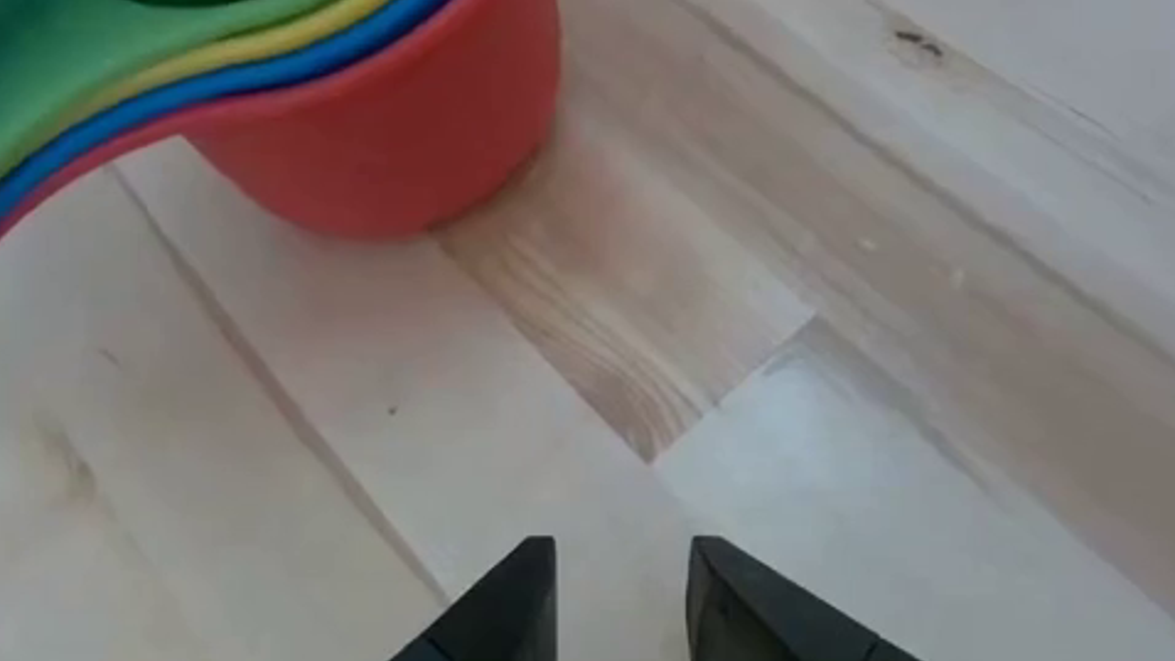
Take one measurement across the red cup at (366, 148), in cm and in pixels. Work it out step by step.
Real span ~ 6.5 cm
Edge pixels: (260, 203), (558, 52)
Apparent span = sqrt((558 - 260)**2 + (203 - 52)**2) = 334 px
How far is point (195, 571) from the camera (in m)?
0.158
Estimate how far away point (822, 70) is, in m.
0.165
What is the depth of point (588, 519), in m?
0.146
